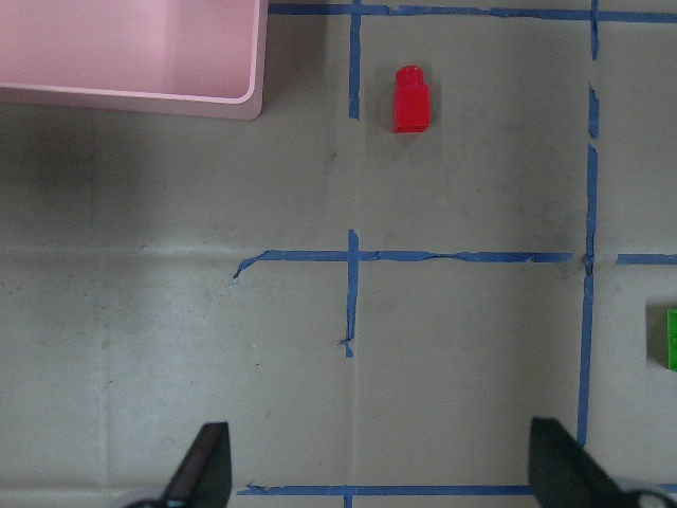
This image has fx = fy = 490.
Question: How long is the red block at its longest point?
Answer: Probably 6.2 centimeters.

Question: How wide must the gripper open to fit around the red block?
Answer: About 3.3 centimeters.

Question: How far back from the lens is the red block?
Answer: The red block sits about 45.3 centimeters away.

